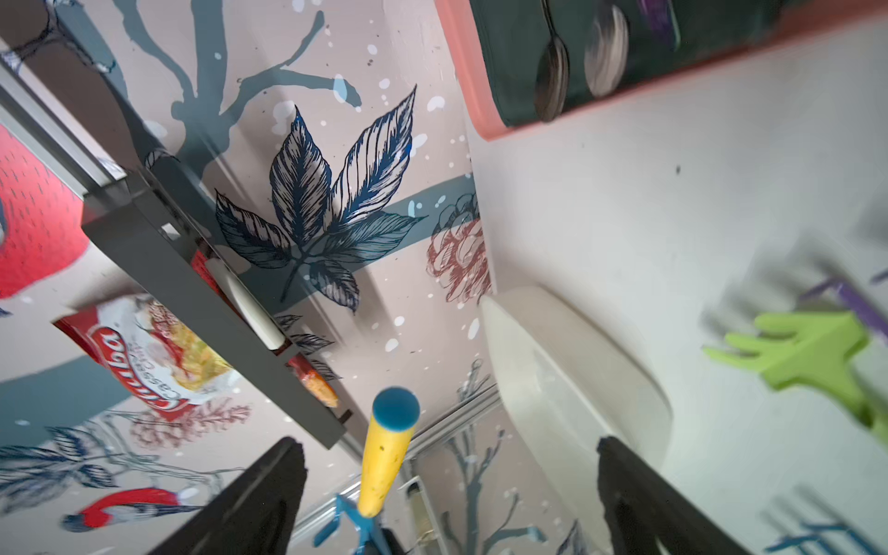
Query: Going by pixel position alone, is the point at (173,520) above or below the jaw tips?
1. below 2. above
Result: 1
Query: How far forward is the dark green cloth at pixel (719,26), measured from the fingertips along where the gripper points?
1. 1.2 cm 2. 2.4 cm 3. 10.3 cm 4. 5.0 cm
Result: 3
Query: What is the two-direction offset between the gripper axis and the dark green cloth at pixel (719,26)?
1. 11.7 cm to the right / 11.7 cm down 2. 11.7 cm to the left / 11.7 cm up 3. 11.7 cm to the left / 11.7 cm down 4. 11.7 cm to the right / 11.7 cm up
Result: 4
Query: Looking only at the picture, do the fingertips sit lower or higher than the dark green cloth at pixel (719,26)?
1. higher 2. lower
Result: 2
